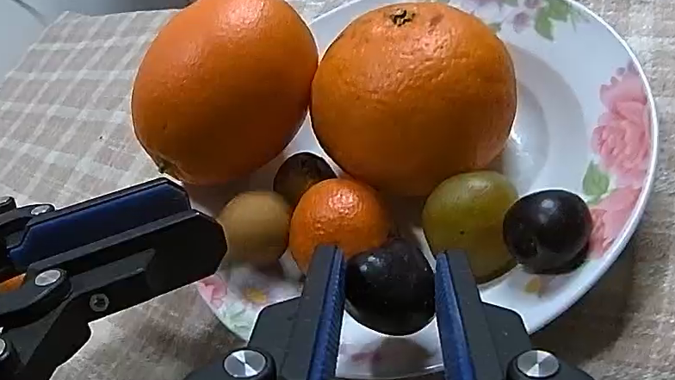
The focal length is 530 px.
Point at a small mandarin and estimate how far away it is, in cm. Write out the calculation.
Position in the image: (340, 223)
Edge pixels: (289, 235), (383, 203)
Span in pixels = sqrt((383 - 289)^2 + (235 - 203)^2) = 99 px
Physical span: about 3.2 cm
Distance = focal length * physical span / span in pixels = 530 * 3.2 / 99 = 17.1 cm
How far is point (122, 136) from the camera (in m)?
0.30
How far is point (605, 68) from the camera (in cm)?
18.2
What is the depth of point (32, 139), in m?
0.34
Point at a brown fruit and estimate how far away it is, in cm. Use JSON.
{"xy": [254, 227], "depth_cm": 17.1}
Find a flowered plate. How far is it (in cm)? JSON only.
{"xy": [596, 68], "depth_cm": 18.5}
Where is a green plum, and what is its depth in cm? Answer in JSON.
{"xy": [471, 214], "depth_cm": 15.3}
